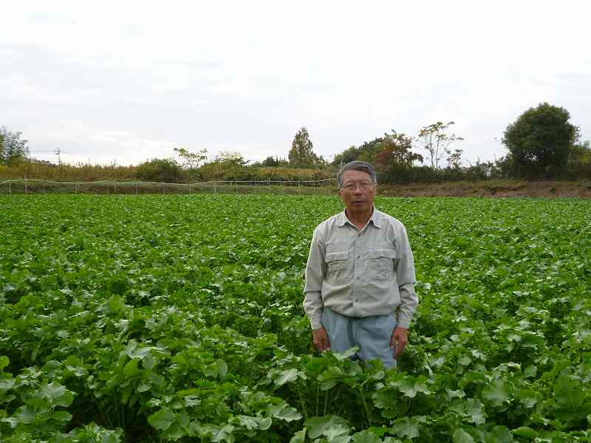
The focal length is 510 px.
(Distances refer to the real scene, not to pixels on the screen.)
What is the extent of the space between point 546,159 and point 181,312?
140ft

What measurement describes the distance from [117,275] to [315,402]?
3.86m

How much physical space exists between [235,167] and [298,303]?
50773 mm

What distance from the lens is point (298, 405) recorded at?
3260 millimetres

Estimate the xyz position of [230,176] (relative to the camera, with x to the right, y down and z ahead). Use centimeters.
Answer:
(-667, -463, 5188)

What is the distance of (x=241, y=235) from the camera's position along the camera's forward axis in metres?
11.8

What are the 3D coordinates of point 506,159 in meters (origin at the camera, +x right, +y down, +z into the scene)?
(18.01, -5.33, 43.44)

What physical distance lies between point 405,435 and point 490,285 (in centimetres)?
484

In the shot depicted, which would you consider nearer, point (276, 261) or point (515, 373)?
point (515, 373)

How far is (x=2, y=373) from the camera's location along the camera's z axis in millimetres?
3064

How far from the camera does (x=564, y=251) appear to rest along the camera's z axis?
9.27m

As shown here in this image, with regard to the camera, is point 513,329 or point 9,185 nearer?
point 513,329

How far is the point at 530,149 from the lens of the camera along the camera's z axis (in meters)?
40.9

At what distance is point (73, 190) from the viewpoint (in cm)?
3797

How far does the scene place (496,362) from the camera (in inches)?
164

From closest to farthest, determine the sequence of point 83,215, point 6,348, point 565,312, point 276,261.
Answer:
point 6,348 → point 565,312 → point 276,261 → point 83,215

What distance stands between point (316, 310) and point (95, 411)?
1.62m

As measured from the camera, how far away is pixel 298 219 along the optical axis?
16.1m

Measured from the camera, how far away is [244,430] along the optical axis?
252 centimetres

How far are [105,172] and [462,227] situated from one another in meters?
41.3

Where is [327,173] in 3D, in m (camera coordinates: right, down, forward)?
(3.54, -5.25, 56.00)

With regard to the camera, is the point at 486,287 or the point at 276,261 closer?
the point at 486,287

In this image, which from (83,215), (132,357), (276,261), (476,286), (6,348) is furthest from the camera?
(83,215)
